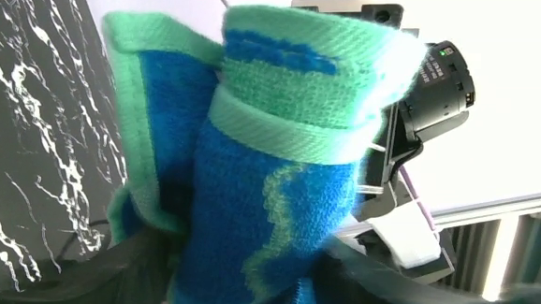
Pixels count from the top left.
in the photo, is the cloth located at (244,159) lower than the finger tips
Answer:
No.
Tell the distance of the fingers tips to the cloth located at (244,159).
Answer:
Approximately 0.066m.
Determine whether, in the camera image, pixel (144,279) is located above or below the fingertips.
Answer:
Below.
